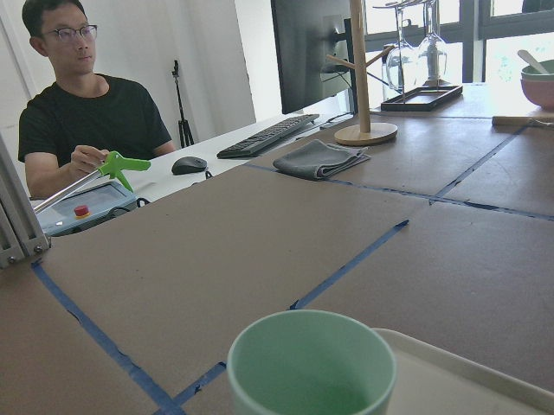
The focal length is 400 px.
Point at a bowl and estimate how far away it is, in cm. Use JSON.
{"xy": [537, 91], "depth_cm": 73.0}
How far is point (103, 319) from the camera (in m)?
0.39
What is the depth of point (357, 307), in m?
0.35
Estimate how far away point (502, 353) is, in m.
0.28
